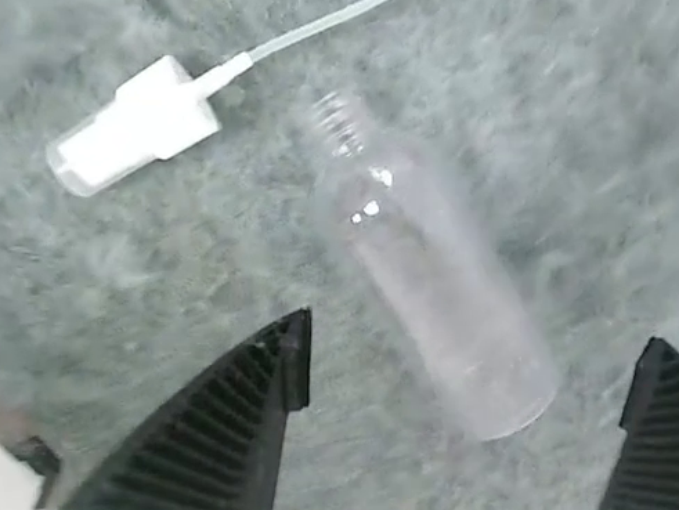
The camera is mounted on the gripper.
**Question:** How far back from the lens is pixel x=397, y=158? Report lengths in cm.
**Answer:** About 20.2 centimetres.

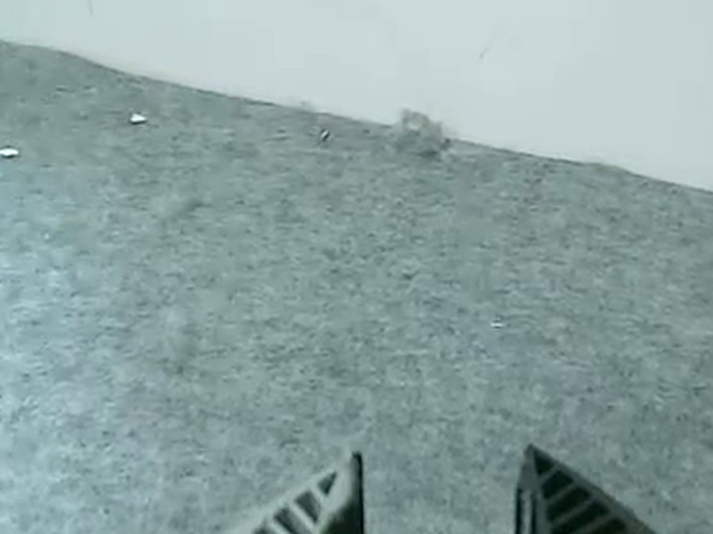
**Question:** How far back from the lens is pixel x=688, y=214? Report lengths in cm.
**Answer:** About 43.1 centimetres.

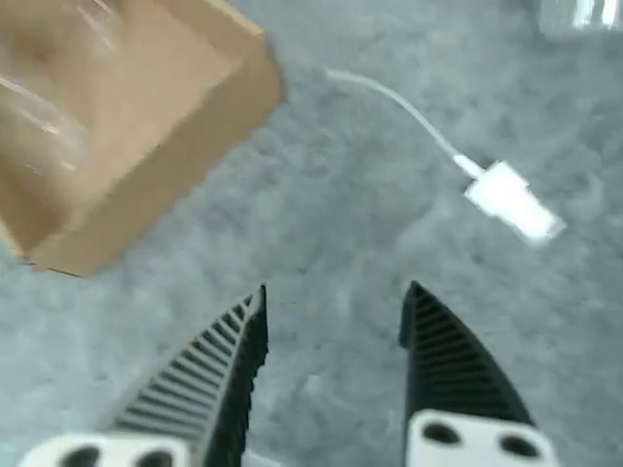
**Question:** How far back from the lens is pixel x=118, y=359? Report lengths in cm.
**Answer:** About 23.6 centimetres.

